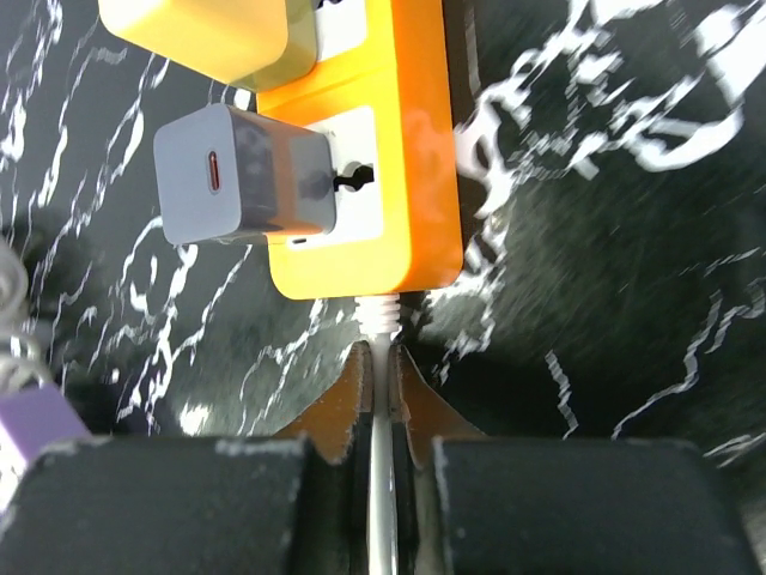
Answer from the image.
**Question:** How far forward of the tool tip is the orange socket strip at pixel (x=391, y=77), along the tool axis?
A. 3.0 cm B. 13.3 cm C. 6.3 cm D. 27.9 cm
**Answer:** A. 3.0 cm

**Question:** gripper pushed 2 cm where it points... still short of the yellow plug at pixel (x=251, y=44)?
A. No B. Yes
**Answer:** B. Yes

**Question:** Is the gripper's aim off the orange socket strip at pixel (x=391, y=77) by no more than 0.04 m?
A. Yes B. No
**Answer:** B. No

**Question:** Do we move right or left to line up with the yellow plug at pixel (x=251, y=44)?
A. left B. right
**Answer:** A. left

